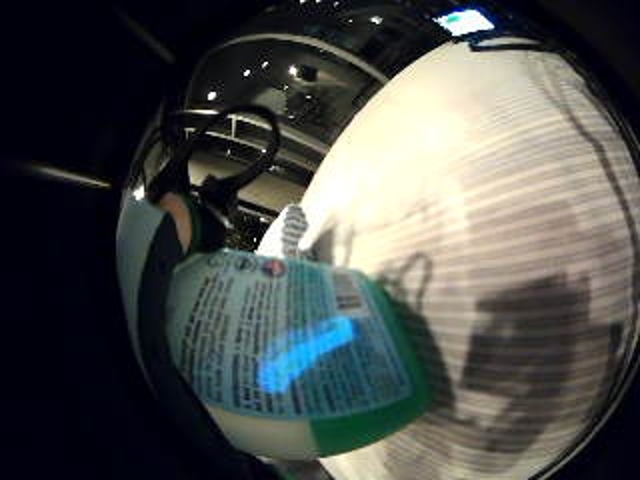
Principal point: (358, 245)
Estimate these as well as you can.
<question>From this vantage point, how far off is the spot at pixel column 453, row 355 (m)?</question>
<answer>0.044m.</answer>
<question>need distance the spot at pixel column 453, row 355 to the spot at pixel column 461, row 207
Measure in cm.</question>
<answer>6.5cm.</answer>
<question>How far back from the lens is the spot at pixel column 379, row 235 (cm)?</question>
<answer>11.4cm.</answer>
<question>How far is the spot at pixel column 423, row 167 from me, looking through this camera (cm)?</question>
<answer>9.1cm.</answer>
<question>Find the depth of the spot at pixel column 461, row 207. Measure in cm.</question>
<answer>6.2cm.</answer>
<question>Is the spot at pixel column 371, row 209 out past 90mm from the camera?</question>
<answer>Yes.</answer>
